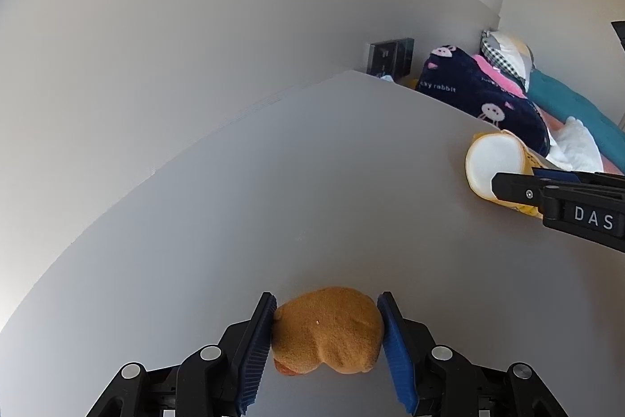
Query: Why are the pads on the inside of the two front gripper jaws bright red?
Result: They aren't red; the pads are blue.
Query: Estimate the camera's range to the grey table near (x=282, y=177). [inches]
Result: 7.6
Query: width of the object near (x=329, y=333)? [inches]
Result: 1.7
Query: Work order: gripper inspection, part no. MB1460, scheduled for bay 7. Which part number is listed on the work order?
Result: MB1460
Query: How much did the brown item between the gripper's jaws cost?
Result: Can't tell from the photo.
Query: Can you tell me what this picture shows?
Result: A black gripper holds a soft-looking brown object over a grey table, while another black gripper part at the right is next to a yellow and white container, with cushions and fabric in the background.
